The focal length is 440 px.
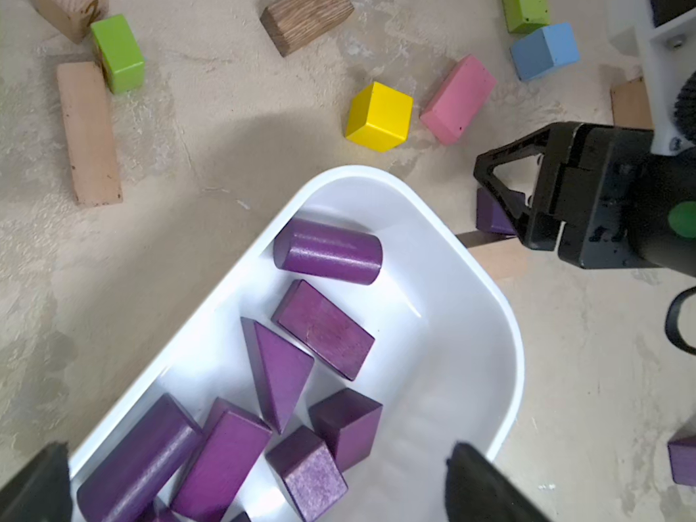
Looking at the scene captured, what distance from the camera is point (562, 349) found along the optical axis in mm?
374

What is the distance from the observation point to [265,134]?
270mm

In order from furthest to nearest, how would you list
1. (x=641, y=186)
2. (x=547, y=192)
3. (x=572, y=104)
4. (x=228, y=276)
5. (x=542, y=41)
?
(x=572, y=104)
(x=542, y=41)
(x=547, y=192)
(x=641, y=186)
(x=228, y=276)

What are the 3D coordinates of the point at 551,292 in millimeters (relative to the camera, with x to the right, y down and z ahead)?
(147, 19, 372)

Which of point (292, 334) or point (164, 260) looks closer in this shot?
point (164, 260)

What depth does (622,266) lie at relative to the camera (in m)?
0.265

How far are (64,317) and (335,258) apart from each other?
150mm

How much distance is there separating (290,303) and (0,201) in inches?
6.52

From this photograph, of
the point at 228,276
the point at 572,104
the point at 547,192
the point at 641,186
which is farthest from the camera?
the point at 572,104

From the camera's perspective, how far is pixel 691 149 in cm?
24.3

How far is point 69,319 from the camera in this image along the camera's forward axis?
0.214m

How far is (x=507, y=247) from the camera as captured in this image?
1.099 ft

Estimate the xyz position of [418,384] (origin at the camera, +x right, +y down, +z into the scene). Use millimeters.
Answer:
(42, 73, 309)

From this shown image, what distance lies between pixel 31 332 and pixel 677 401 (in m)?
0.477

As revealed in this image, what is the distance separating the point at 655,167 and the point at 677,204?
0.064 ft

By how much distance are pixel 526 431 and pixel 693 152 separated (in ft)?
0.649

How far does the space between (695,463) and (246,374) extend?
1.160 feet

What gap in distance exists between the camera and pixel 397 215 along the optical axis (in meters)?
0.259

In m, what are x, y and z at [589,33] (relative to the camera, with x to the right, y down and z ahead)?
(0.205, -0.187, 0.414)

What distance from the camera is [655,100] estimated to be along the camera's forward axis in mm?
241

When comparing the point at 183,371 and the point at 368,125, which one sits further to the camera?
the point at 368,125

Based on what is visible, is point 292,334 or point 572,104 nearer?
point 292,334

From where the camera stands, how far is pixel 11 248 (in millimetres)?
201
